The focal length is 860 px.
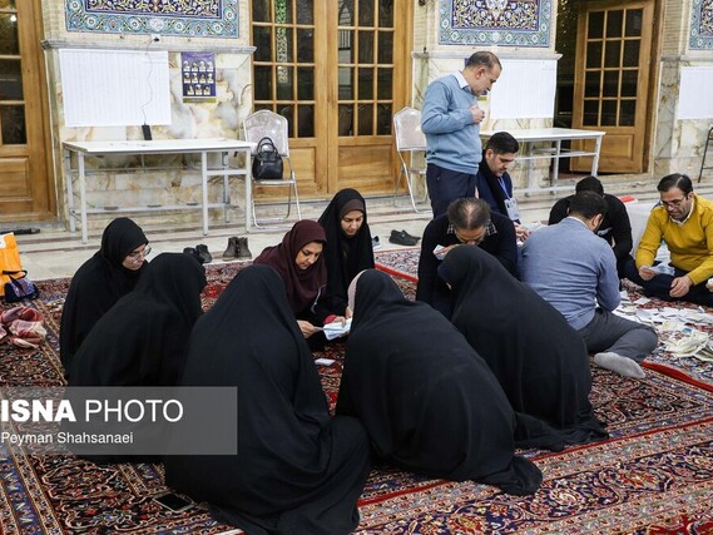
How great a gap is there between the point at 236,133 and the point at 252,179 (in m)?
0.40

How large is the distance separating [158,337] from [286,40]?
4.90 meters

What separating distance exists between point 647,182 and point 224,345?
766 centimetres

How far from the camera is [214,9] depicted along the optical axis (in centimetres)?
643

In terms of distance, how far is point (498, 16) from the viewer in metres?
7.66

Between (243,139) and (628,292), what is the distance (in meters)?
3.30

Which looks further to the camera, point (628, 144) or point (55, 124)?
point (628, 144)

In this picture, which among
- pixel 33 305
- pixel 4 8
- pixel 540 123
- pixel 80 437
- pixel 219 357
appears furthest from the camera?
pixel 540 123

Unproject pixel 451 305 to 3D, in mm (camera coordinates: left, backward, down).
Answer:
(-380, -3435, 150)

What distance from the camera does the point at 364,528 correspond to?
7.18ft

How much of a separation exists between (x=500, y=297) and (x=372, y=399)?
0.57 metres

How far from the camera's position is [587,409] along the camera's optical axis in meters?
2.84

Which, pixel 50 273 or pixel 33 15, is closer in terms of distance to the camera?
pixel 50 273

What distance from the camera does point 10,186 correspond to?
628 cm

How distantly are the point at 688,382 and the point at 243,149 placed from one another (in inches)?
143

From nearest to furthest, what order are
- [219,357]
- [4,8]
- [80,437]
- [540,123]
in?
1. [219,357]
2. [80,437]
3. [4,8]
4. [540,123]

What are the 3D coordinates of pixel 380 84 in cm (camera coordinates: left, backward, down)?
(-21, -751, -160)

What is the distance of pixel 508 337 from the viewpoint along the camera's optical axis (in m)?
2.67

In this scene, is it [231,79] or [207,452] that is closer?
[207,452]

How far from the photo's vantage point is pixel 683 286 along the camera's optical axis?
4.22 m

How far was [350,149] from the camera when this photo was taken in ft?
24.6

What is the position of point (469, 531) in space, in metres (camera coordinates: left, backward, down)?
(-0.29, -2.17, 0.67)

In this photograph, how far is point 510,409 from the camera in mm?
2450
